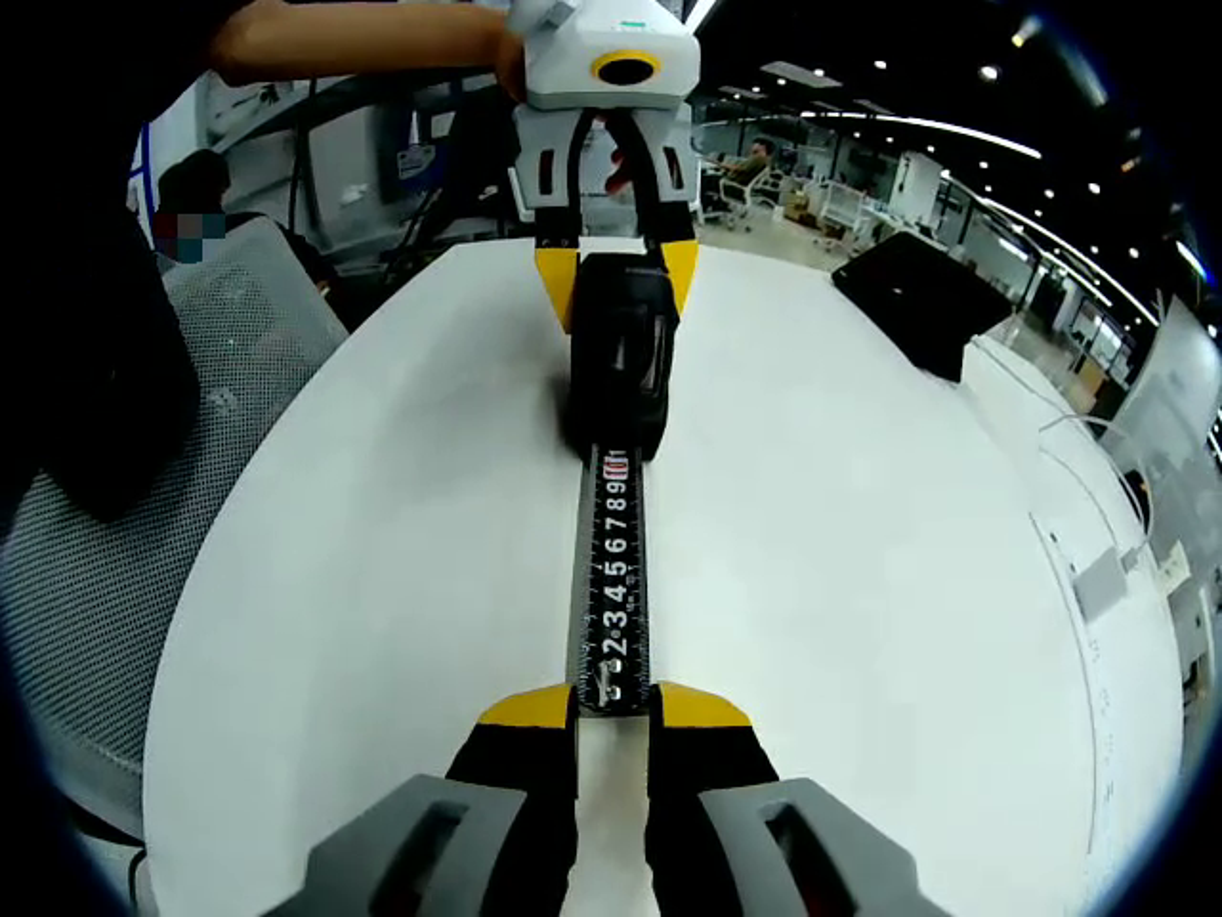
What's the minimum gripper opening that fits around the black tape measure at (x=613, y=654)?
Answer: 2.1 centimetres
